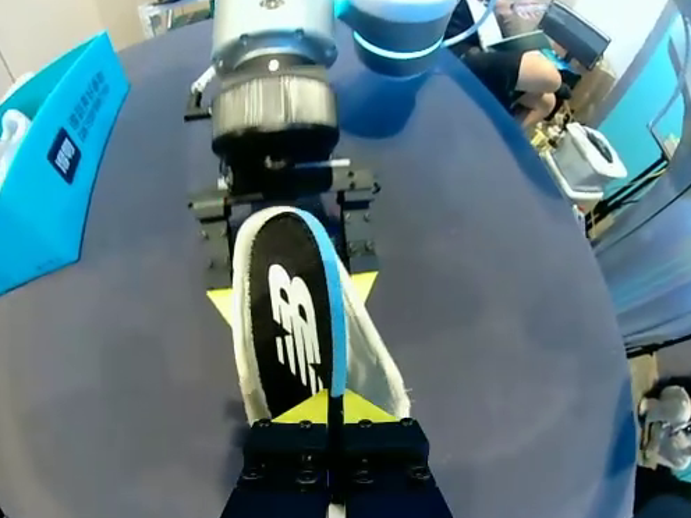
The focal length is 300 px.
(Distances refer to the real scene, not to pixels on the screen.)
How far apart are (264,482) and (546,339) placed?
306 mm

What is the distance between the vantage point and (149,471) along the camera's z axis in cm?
16.1

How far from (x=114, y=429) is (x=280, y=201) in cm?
25.6

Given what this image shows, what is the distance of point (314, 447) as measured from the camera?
0.07 m

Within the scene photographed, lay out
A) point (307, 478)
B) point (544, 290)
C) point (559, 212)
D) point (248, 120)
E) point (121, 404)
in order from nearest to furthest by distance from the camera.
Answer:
point (307, 478) → point (248, 120) → point (121, 404) → point (544, 290) → point (559, 212)

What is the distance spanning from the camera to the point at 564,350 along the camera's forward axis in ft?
0.81

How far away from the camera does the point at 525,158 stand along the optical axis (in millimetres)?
364

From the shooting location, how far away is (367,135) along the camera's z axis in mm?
333

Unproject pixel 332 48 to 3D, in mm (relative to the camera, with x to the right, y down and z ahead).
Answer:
(-8, -153, 174)

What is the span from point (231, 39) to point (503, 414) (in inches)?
14.51

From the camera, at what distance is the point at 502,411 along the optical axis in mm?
218

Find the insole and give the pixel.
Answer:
(291, 318)

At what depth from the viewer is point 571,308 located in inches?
10.65

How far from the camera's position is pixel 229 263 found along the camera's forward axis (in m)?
0.19

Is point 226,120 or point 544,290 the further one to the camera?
point 544,290

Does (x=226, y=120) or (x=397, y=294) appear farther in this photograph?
(x=397, y=294)

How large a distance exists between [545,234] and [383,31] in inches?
11.55

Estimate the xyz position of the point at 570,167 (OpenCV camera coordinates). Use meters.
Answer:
(1.124, -0.477, 1.108)
